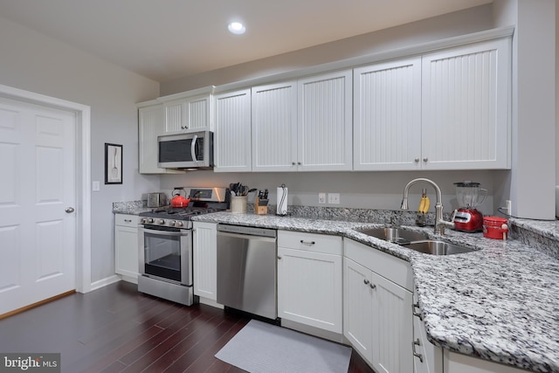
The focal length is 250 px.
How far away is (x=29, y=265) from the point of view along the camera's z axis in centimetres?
253

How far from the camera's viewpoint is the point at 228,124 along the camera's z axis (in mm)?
2824

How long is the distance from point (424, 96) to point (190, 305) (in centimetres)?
293

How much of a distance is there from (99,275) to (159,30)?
2884 mm

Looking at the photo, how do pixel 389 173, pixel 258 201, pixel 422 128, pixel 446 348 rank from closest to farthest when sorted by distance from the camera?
pixel 446 348 < pixel 422 128 < pixel 389 173 < pixel 258 201

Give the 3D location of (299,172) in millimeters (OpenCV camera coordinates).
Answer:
(220, -156, 2750)

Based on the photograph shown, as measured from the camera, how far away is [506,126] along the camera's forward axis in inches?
68.1

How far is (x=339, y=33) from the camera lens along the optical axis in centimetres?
248

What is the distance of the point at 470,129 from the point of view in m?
1.83

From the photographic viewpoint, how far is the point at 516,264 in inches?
45.6

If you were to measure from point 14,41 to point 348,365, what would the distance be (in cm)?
405

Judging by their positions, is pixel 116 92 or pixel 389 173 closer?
pixel 389 173

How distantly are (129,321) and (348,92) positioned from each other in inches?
115

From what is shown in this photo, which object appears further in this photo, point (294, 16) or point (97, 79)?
point (97, 79)

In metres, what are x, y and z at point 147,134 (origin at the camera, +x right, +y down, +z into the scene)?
(-1.83, -0.71, 3.40)

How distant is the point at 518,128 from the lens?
1.66 meters

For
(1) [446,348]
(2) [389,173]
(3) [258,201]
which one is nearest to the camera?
(1) [446,348]

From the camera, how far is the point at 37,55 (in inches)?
98.0

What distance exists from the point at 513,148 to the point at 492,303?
1.49 m

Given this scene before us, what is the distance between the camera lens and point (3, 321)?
2254 mm

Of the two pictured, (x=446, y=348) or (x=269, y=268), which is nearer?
(x=446, y=348)

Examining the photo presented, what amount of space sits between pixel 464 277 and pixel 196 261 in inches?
90.7

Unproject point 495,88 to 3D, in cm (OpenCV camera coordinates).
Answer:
(154, -70, 175)
